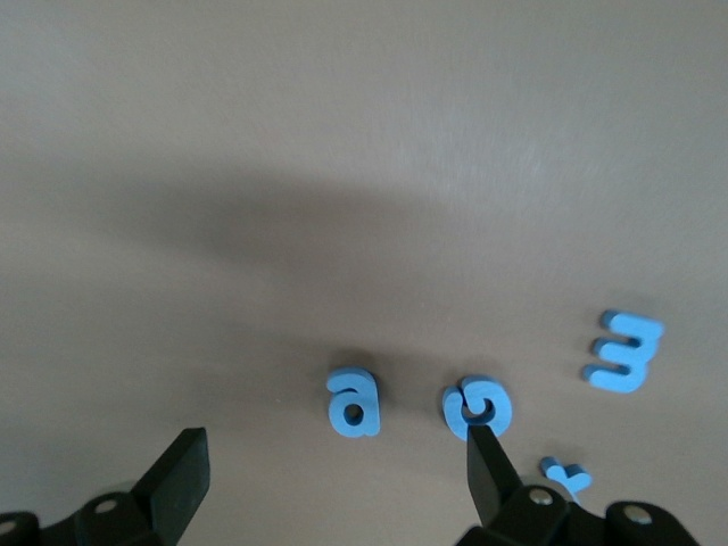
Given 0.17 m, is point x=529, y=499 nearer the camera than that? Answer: Yep
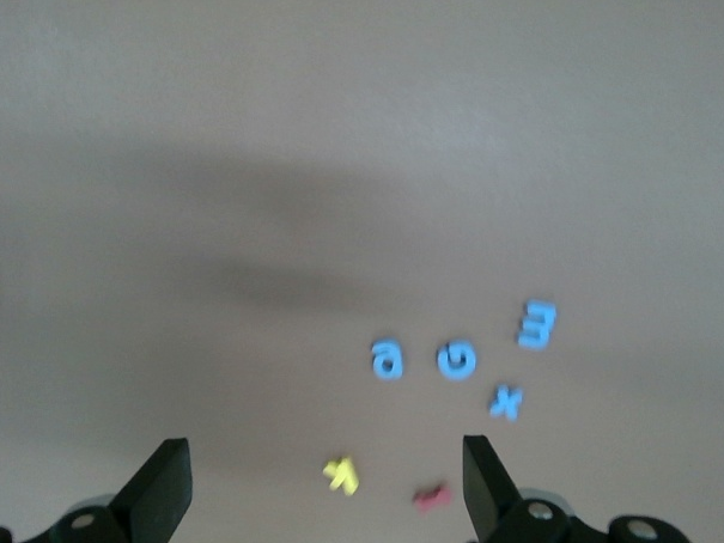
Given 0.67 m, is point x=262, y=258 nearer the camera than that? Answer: Yep
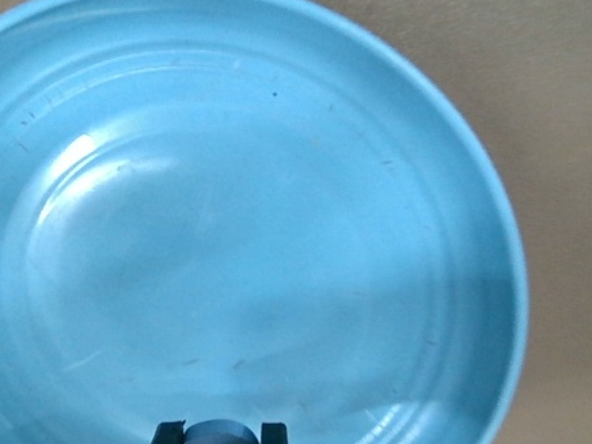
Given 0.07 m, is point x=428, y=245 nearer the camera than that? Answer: Nope
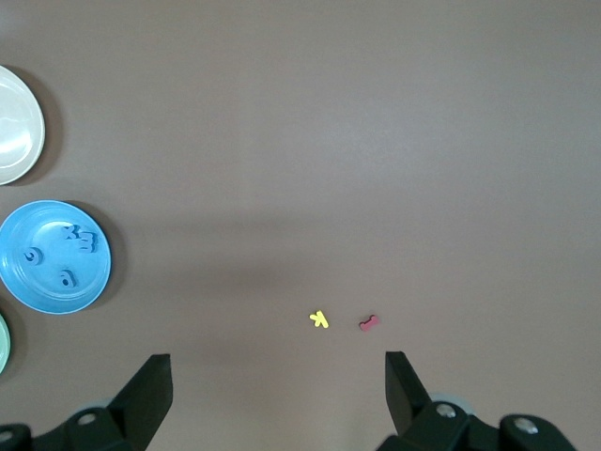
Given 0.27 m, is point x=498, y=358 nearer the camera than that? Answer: Nope
